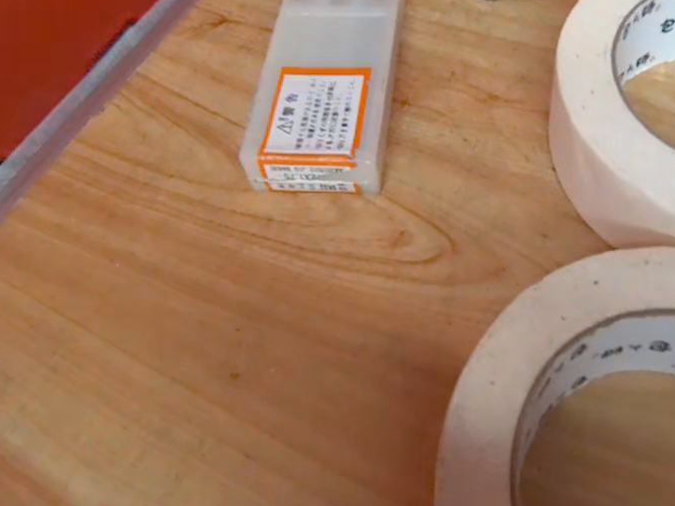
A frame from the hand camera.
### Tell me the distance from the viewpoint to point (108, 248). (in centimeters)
25.3 cm or so.

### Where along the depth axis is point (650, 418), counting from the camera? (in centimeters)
It's roughly 18.6 cm from the lens.

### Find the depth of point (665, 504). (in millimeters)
176 mm from the camera.

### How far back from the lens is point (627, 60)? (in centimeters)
Roughly 23.5 cm.

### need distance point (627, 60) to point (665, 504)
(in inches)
That's roughly 5.7 in.

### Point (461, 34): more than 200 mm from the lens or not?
Yes

